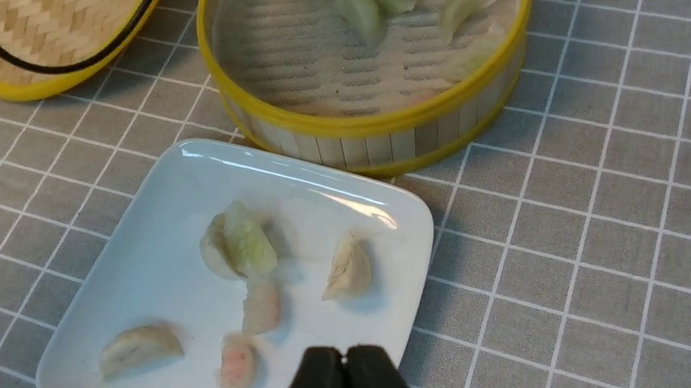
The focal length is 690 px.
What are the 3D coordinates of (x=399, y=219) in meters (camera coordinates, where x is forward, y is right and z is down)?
(0.505, 0.039, 0.018)

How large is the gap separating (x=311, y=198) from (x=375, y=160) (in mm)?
58

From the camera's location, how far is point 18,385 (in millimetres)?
502

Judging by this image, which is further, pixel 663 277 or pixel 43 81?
pixel 43 81

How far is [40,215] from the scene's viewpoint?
57.9cm

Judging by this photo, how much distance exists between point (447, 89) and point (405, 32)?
0.228ft

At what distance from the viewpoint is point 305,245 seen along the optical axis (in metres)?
0.515

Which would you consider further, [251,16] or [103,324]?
[251,16]

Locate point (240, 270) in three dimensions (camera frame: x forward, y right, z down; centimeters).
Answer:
(49.6, -7.6, 5.5)

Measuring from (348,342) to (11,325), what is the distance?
0.268 m

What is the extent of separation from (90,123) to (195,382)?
0.903 feet

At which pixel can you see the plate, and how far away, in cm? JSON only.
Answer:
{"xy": [122, 313], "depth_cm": 51.0}

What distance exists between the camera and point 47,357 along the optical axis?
48.0 cm

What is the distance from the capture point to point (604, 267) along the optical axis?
479mm

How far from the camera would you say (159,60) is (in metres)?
0.646

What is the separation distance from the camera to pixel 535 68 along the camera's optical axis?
0.573 meters

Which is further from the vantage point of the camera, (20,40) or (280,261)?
(20,40)

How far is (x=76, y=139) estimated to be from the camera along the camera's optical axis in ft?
2.017
